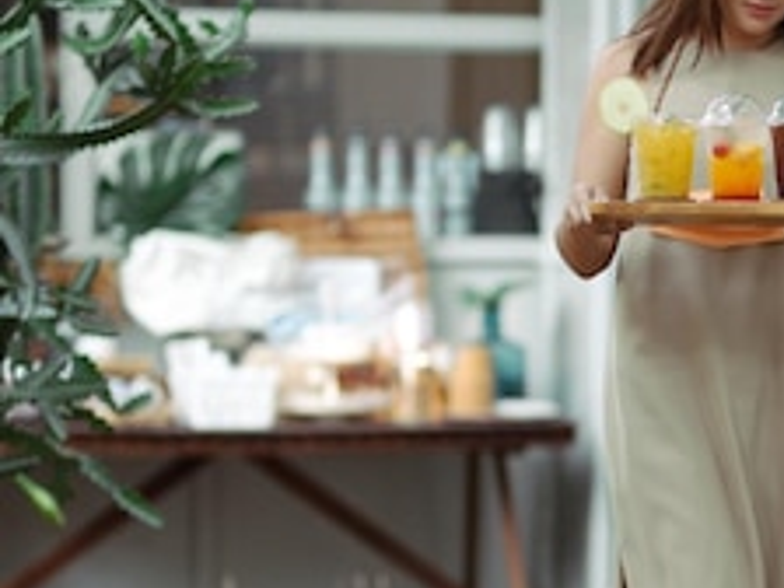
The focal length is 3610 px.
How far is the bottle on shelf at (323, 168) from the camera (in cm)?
1051.6
